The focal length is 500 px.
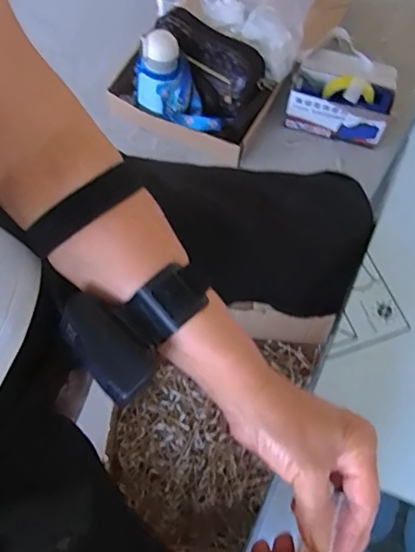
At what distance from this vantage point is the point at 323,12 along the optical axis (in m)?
1.385

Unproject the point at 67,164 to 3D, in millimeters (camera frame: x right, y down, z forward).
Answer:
(-81, -64, 292)

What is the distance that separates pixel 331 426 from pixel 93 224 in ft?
0.632

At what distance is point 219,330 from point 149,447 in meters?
0.489

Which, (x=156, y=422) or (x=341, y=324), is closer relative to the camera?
(x=341, y=324)

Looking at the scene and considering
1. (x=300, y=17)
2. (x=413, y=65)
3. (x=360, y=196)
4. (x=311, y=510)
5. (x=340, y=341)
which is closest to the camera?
(x=311, y=510)

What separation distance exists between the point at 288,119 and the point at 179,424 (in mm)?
716

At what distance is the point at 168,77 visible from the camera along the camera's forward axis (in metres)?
0.990

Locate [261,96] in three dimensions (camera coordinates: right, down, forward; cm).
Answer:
(11.2, -37.0, 106.1)

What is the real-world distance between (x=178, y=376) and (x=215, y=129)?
0.520 metres

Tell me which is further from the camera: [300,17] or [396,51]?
[396,51]

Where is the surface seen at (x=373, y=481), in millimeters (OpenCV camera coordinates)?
(103, 129, 310)

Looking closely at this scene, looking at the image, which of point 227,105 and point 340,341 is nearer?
point 340,341

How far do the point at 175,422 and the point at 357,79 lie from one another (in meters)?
0.760

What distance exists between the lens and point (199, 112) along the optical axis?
108.8cm

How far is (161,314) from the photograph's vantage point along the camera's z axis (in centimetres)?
31.1

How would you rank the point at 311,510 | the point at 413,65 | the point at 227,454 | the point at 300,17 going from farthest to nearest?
1. the point at 413,65
2. the point at 300,17
3. the point at 227,454
4. the point at 311,510

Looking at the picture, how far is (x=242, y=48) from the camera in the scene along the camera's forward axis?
100.6 centimetres

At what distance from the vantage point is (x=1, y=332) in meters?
0.309

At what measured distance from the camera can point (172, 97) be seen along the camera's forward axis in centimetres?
101.4

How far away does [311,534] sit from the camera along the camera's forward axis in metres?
0.305

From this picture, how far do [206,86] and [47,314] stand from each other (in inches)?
33.22

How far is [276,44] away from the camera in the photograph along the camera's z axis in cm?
102.5
